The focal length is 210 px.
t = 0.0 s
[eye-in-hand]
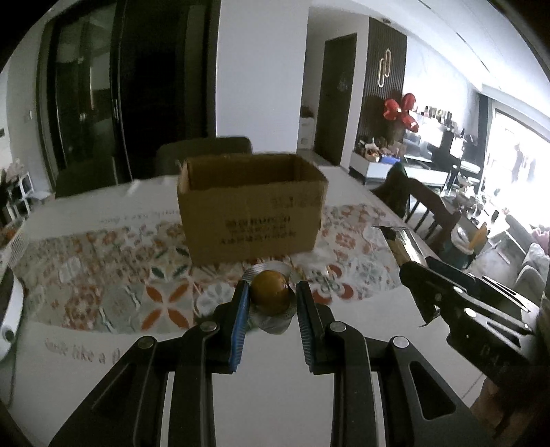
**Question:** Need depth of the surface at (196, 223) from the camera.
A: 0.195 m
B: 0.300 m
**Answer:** B

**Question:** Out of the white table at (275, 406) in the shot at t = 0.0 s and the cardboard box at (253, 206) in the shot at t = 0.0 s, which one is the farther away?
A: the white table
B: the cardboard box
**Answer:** B

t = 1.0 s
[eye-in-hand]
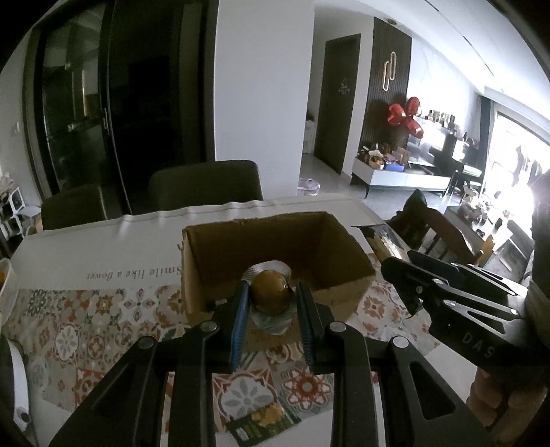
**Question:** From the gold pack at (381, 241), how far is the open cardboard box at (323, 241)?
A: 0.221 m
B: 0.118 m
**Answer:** A

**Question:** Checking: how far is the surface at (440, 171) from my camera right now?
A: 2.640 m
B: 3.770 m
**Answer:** A

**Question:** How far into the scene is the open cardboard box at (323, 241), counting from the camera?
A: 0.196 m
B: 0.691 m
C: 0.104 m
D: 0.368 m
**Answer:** D

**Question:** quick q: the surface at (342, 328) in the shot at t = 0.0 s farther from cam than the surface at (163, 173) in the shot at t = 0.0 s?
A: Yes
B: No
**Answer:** B

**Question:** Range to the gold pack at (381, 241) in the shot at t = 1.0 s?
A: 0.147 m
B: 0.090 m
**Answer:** A

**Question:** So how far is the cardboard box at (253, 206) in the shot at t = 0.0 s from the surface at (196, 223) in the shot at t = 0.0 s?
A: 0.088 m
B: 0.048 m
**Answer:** A

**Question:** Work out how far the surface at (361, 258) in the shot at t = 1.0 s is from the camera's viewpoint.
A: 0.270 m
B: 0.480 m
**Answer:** A

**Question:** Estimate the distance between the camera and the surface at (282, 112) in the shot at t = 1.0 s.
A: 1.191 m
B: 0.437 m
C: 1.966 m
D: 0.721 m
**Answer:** A

